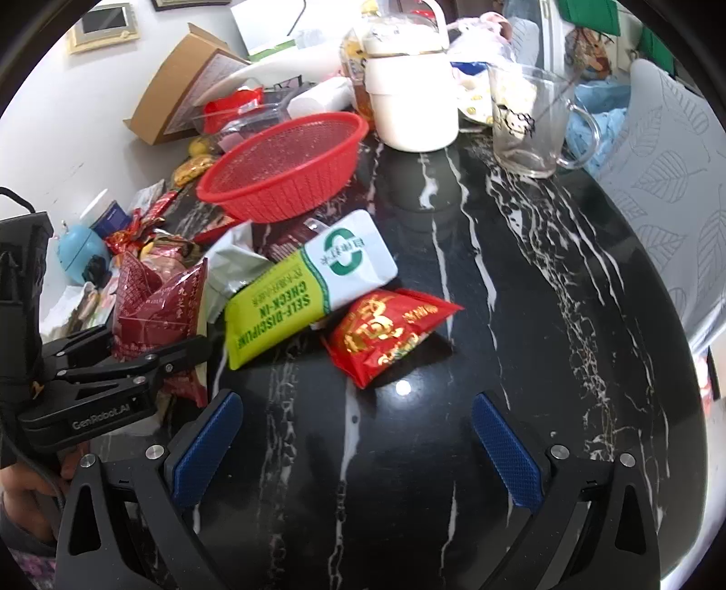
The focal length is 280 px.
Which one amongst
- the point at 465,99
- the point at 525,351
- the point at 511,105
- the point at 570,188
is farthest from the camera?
the point at 465,99

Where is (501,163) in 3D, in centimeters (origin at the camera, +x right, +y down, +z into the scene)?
(14.9, -15.2, 23.2)

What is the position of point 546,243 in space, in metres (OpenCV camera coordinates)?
(0.143, -0.050, 0.173)

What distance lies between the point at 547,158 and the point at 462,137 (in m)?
0.127

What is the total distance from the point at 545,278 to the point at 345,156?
175 mm

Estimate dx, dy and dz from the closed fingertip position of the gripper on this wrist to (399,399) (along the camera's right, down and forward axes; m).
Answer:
(0.021, 0.011, 0.012)

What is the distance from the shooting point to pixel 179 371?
0.464 ft

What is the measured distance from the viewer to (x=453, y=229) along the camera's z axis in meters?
0.199

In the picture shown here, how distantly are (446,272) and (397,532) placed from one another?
0.516ft

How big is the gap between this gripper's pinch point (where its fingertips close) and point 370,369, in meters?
0.010

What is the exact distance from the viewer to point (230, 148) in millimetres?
418

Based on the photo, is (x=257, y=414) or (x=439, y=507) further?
(x=257, y=414)

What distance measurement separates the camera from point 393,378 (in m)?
0.148

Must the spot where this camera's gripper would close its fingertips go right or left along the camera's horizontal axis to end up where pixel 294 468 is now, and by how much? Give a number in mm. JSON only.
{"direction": "left", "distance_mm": 35}

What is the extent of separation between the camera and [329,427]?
14.1 cm

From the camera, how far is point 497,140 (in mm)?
217

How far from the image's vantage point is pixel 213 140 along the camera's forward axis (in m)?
0.421

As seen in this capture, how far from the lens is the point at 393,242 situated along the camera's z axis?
0.669ft

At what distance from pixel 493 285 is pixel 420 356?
0.225 feet

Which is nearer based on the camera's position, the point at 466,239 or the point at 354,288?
the point at 354,288

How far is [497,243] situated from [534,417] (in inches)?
4.91

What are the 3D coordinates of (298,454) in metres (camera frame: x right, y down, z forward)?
(-0.032, 0.078, 0.135)

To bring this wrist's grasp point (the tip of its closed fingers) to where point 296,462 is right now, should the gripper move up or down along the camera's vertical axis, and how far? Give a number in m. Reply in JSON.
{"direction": "down", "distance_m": 0.046}

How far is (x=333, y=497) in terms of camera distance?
0.119m

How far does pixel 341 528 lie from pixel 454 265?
17.3 cm

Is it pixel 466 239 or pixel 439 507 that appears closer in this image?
pixel 439 507

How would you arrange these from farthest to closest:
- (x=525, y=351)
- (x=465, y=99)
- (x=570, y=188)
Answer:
(x=465, y=99)
(x=570, y=188)
(x=525, y=351)
